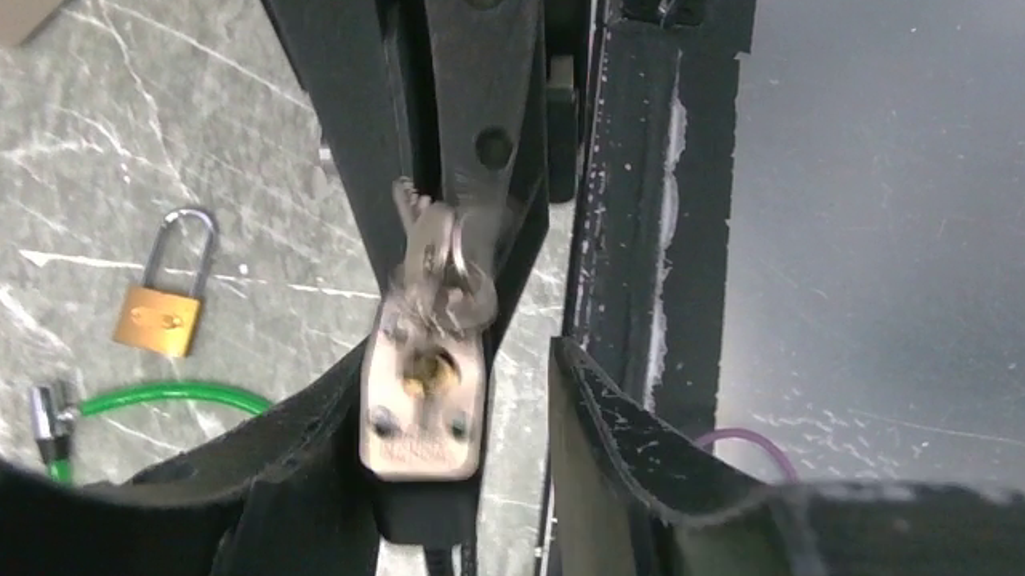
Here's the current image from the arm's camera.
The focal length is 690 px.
Operator: What's the grasp width for the brass padlock at pixel x=159, y=316? Measure in cm.
Robot: roughly 5 centimeters
Operator: How long is the brass padlock at pixel x=159, y=316 please? Measure in cm.
Robot: I make the brass padlock at pixel x=159, y=316 about 12 centimeters.
